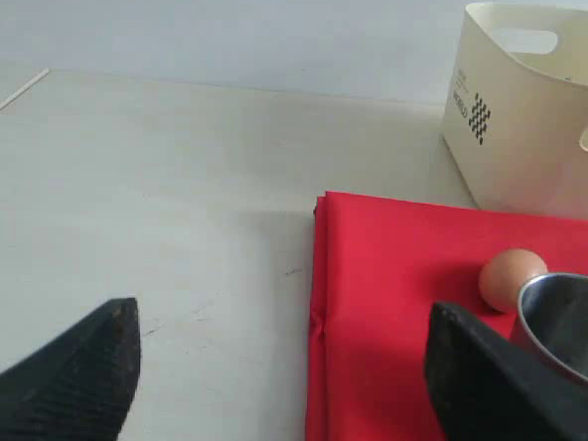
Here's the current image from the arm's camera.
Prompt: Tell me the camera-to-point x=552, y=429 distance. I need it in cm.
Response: 7.2

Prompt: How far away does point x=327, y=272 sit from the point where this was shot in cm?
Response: 34.6

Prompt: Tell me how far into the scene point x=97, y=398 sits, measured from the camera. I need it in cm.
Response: 9.4

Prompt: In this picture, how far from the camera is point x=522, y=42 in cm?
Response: 59.6

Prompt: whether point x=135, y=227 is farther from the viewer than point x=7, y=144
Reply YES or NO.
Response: NO.

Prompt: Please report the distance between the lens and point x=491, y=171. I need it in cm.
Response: 43.9

